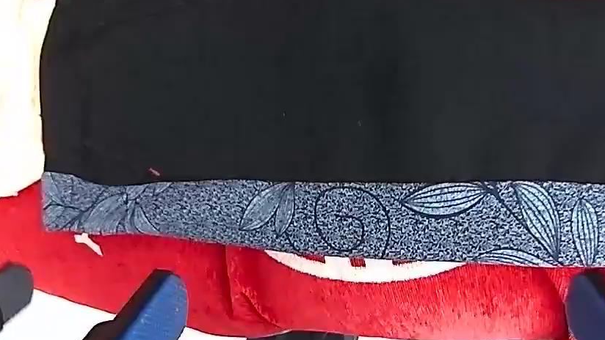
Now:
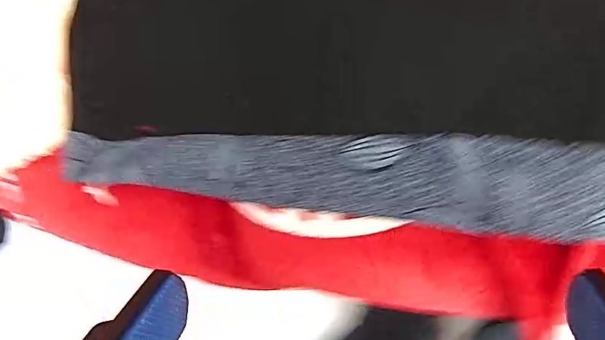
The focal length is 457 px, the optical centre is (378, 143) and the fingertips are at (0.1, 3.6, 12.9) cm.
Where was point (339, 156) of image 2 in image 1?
[404, 203]
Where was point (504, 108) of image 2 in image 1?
[560, 154]
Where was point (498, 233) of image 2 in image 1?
[566, 265]
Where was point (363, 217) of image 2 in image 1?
[427, 261]
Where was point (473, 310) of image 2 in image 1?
[527, 336]
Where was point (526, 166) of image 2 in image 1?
[589, 206]
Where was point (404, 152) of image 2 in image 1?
[475, 199]
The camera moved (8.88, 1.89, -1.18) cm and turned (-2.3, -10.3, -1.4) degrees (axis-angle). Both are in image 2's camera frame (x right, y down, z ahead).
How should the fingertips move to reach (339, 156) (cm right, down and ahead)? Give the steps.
Match in image 1: (404, 203)
Lens distortion: small
Corrected for the turn = (404, 203) rotated by (2.3, 10.3, 1.4) degrees = (487, 187)
Shift in x = 487 - 339 = 148 px
Pixels from centre = 487 - 378 = 109 px
Depth = (focal length * move right - pixels from centre * move ahead) / shift = (457 * 8.88 - 109 * (-1.18)) / 148 = (4058.16 - (-128.62)) / 148 = 4186.78 / 148 = 28.3 cm
Right of the camera = (x - centre x) * depth / focal length = (339 - 378) * 28.3 / 457 = -2.4 cm
Down from the camera = (y - centre y) * depth / focal length = (156 - 143) * 28.3 / 457 = 0.8 cm
Offset = (right, down, depth) - fingertips = (-2.4, 0.8, 28.3) - (0.1, 3.6, 12.9) = (-2.5, -2.8, 15.4) cm
Would closing now pinch that exact spot? no
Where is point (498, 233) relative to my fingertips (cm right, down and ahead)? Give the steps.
Match in image 1: (566, 265)
Lens distortion: too large to triangulate
Depth by eye ~ 24.8 cm
Right of the camera ~ 6.8 cm
Down from the camera ~ 5.1 cm
Offset = (right, down, depth) - fingertips = (6.8, 5.1, 24.8) - (0.1, 3.6, 12.9) = (6.7, 1.5, 11.9) cm
Would closing now pinch that exact spot? no
